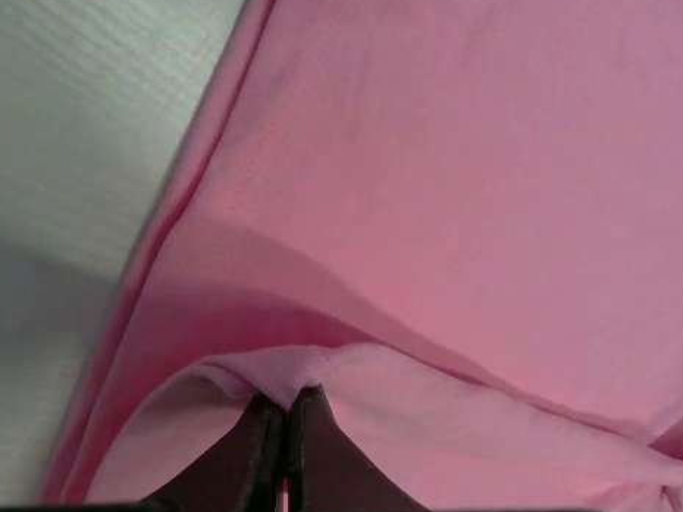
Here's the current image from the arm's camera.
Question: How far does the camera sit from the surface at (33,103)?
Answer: approx. 11.8 cm

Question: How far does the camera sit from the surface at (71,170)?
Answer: approx. 12.7 cm

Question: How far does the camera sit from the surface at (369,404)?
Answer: approx. 21.7 cm

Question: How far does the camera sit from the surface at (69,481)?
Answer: approx. 15.4 cm

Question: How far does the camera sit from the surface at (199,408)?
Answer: approx. 16.6 cm

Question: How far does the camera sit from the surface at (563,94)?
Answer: approx. 21.5 cm

